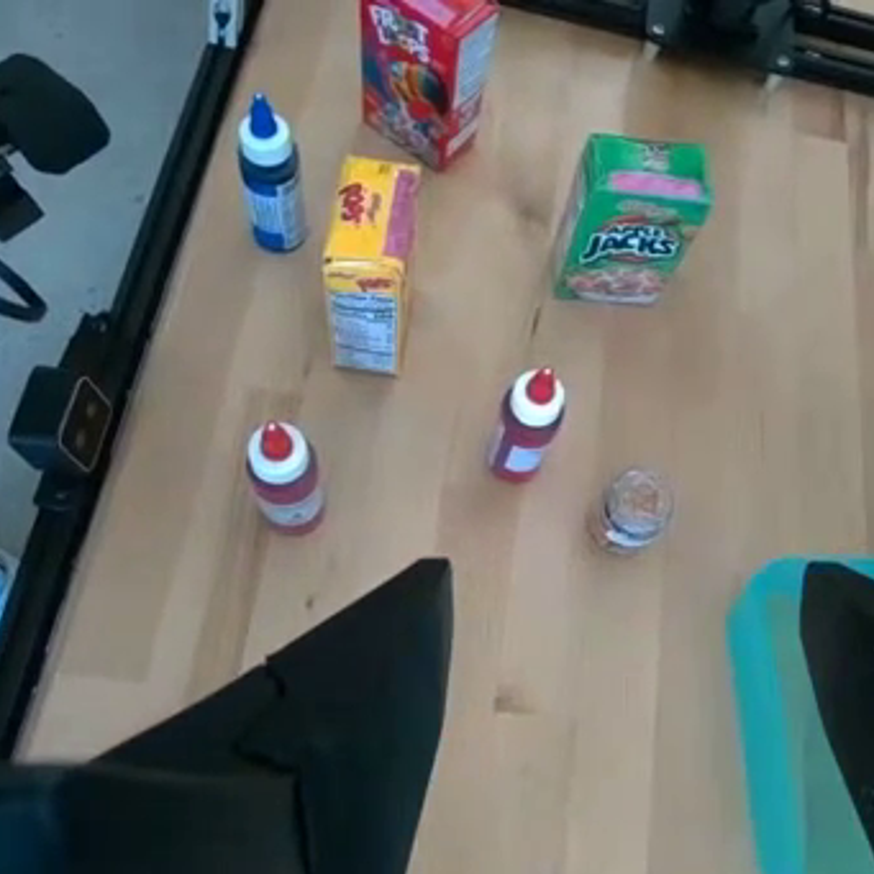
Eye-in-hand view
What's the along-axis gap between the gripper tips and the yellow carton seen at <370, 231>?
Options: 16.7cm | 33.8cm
33.8cm
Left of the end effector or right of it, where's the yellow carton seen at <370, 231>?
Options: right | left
left
